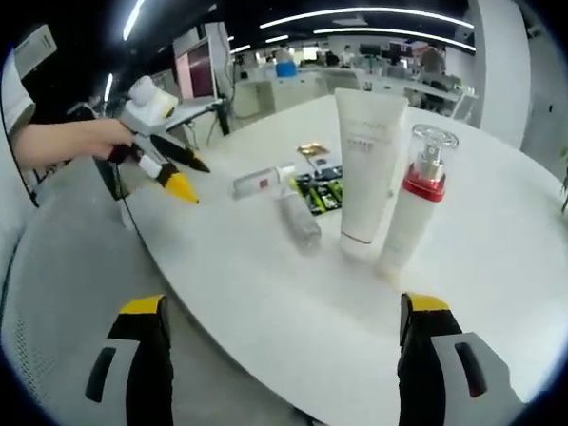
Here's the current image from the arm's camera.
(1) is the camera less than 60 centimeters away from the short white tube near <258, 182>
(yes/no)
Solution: Yes
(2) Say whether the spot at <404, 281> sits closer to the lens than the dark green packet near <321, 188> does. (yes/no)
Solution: Yes
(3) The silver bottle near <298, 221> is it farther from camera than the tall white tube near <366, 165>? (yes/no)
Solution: Yes
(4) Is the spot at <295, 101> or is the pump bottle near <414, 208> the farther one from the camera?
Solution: The spot at <295, 101>
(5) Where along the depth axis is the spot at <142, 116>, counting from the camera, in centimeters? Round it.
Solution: 20 centimeters
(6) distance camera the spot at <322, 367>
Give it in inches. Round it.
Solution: 6 inches
